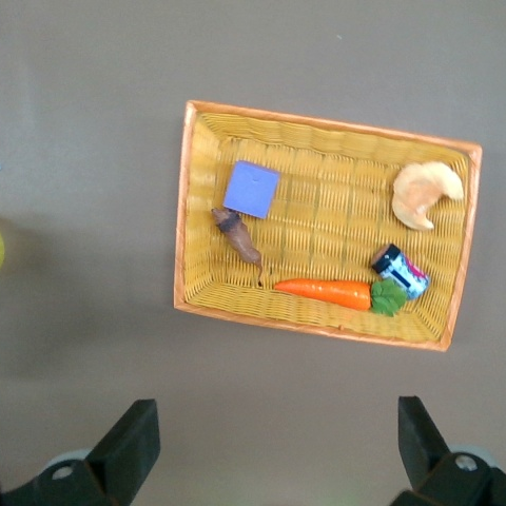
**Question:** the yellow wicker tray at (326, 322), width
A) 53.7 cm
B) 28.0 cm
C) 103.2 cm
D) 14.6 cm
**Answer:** B

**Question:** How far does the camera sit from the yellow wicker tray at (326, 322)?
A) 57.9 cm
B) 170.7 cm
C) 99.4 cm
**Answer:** A

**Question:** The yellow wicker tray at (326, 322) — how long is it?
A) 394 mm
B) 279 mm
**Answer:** A

